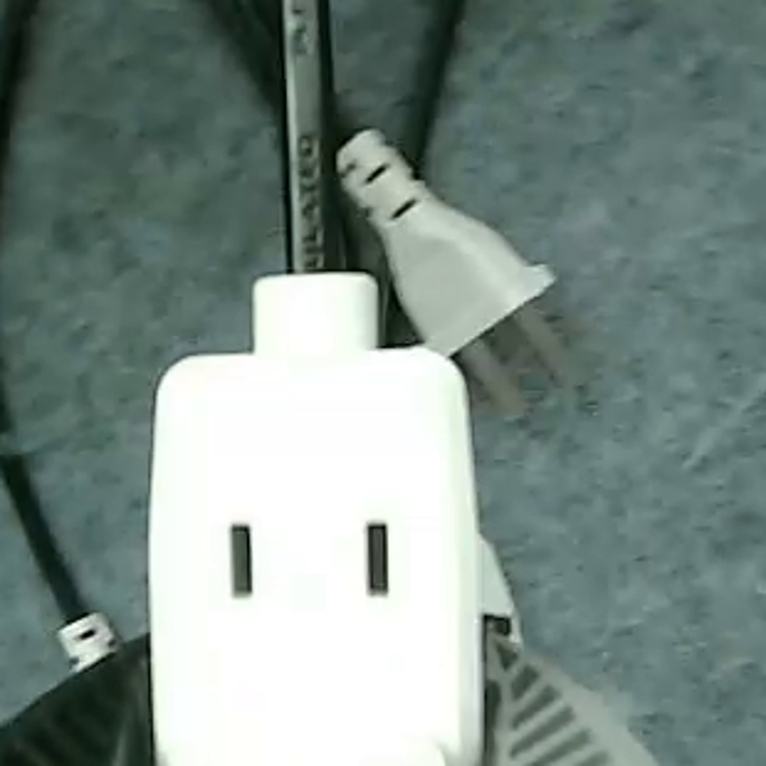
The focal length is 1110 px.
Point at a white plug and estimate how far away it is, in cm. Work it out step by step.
Location: (315, 557)
Opposite edges: (154, 649), (480, 664)
Span in pixels = √((480 − 154)² + (664 − 649)²) = 326 px
Actual span ≈ 3.1 cm
Distance = focal length × actual span / span in pixels = 1110 × 3.1 / 326 = 10.6 cm
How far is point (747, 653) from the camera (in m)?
0.198
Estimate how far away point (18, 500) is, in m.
0.214
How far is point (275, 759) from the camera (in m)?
0.104
